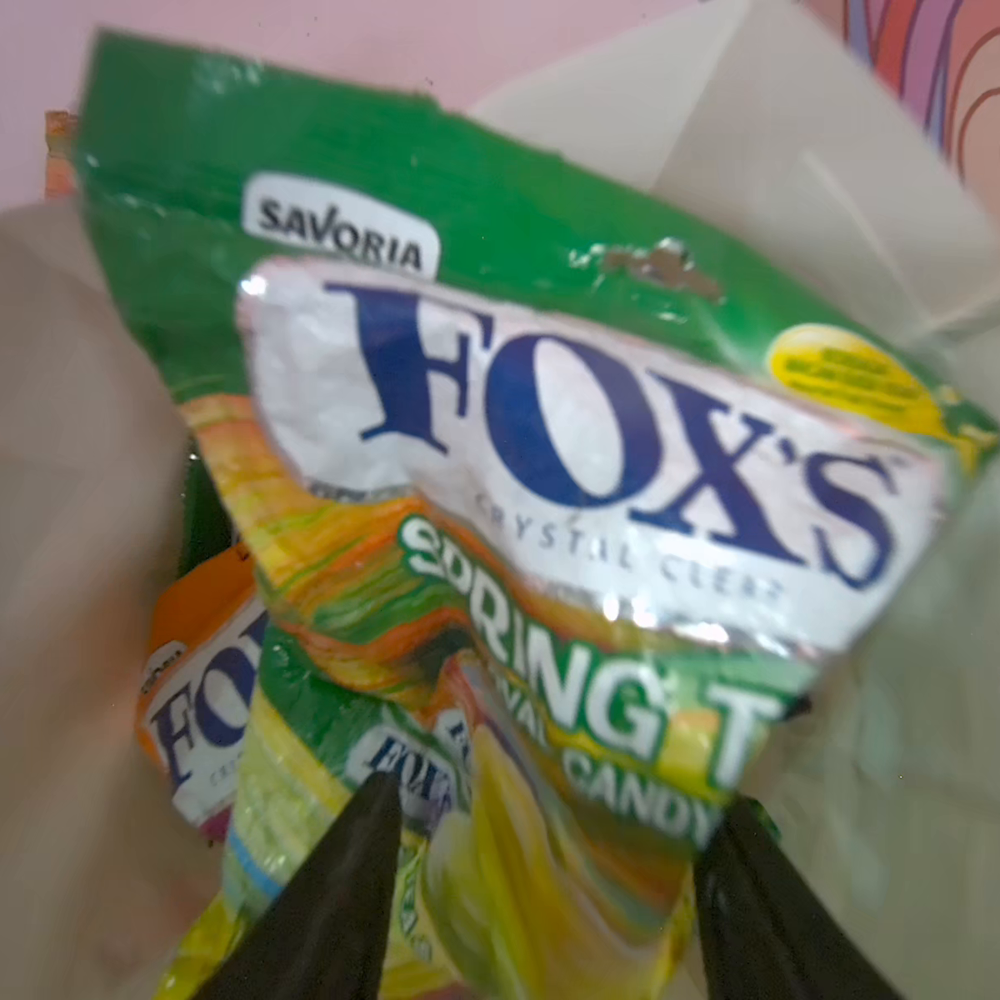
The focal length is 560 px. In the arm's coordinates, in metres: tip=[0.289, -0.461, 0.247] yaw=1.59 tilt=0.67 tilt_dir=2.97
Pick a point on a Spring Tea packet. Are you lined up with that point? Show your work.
Spring Tea packet: at (589, 484)
Going straight down, the gripper lands at: (531, 814)
Offset right in the image: about 0.002 m
Offset up in the image: about 0.045 m
Image right, in the arm's axes = (cos(yaw), sin(yaw)) = (cos(1.59), sin(1.59)) = (-0.019, 1.000)
Image up, in the arm's axes = (-sin(yaw), cos(yaw)) = (-1.000, -0.019)
Move = offset right * image right + offset up * image up = 0.002 * (-0.019, 1.000) + 0.045 * (-1.000, -0.019) = (-0.045, 0.001) m
Target = tip + move = (0.289, -0.461) + (-0.045, 0.001) = (0.244, -0.460) m
Length of the move = sqrt((-0.045)^2 + 0.001^2) = 0.045 m
Lined up (within 0.02 m)? 0.045 >= 0.02, so no
